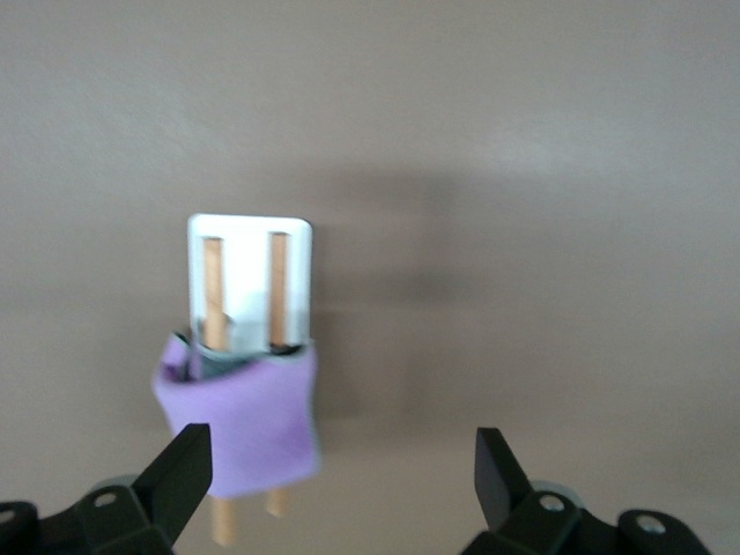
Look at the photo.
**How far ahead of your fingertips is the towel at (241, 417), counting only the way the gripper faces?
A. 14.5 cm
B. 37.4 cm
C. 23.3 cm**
A.

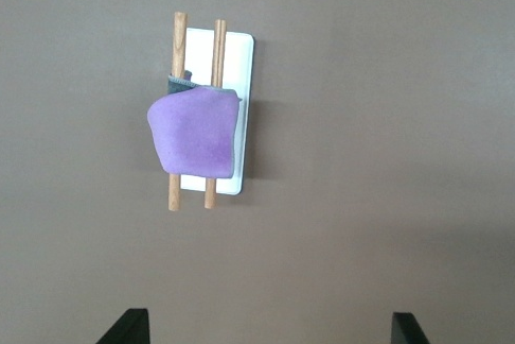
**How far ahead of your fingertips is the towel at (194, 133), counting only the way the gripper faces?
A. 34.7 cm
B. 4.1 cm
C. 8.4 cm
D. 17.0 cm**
A.

